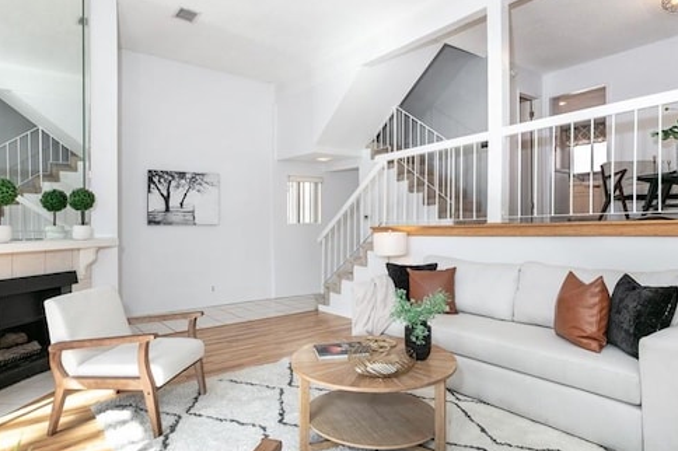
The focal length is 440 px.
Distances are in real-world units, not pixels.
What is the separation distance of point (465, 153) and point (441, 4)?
112 inches

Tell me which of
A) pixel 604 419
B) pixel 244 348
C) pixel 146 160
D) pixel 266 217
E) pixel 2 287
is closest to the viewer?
pixel 604 419

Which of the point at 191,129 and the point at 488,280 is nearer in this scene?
the point at 488,280

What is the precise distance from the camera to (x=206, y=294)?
640 centimetres

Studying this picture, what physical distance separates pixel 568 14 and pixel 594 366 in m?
4.49

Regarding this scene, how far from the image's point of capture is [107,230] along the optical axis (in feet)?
13.2

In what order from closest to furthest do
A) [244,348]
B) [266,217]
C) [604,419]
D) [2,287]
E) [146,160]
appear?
[604,419]
[2,287]
[244,348]
[146,160]
[266,217]

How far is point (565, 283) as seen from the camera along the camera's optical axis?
285cm

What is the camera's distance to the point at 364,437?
6.83ft

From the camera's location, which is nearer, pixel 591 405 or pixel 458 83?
pixel 591 405

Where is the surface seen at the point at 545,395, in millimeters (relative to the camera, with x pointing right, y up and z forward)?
(1181, -974, 2536)

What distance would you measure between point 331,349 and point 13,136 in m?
2.93

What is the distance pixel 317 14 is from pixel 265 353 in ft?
12.0

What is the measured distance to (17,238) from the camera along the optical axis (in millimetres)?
3277

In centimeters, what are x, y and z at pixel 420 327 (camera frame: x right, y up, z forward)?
(44, -55, 239)

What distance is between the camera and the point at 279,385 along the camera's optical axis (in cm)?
315

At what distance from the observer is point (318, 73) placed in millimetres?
6291

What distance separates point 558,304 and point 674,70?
15.5 ft

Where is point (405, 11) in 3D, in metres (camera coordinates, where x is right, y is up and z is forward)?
(0.73, 2.35, 4.84)

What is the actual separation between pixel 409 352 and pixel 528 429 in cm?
81

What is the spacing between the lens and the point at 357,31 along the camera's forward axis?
532 cm

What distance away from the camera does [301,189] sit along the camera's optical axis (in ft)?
24.7
